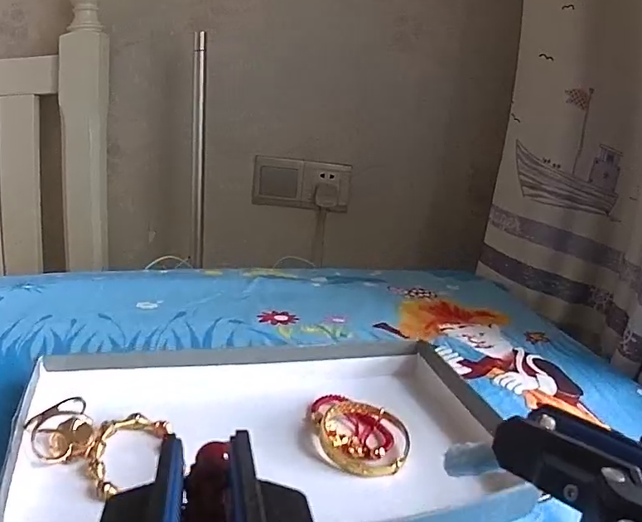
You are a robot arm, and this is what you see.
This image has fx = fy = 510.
How far off is the surface at (557, 36) from whoever took this picture?
A: 34.4 cm B: 63.5 cm
Answer: B: 63.5 cm
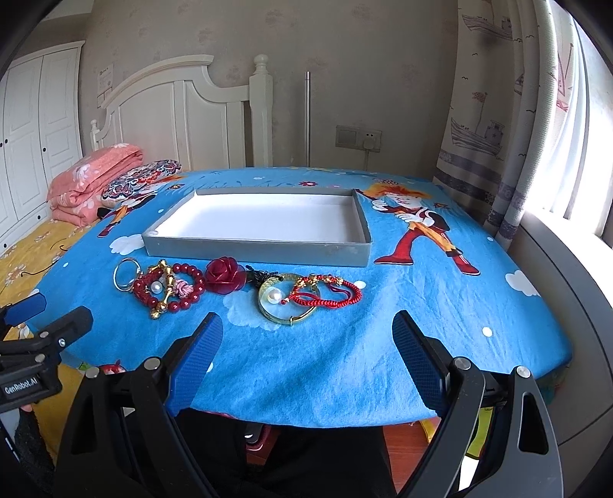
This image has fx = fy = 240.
How far off is the surface at (271, 119) from whoever took this picture?
A: 42.4 cm B: 21.0 cm C: 85.3 cm D: 171.9 cm
Answer: C: 85.3 cm
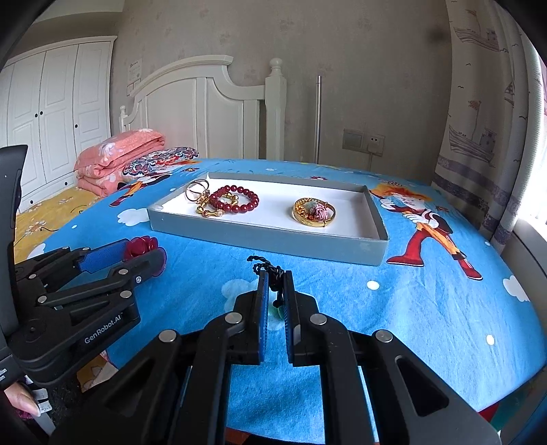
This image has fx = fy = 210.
How far off is the surface at (418, 247) from whoever took this picture?
A: 14.5 cm B: 23.1 cm
Answer: B: 23.1 cm
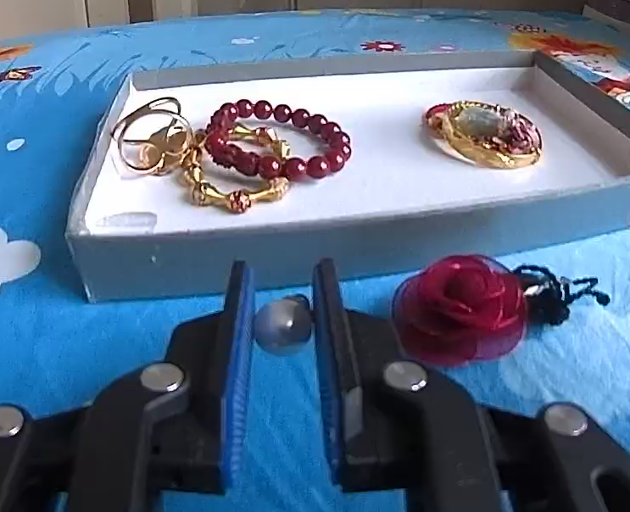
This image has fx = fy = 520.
How far off is the surface at (526, 322) from whoever took this picture?
A: 30.5 cm B: 11.5 cm C: 18.7 cm D: 7.1 cm
Answer: C: 18.7 cm
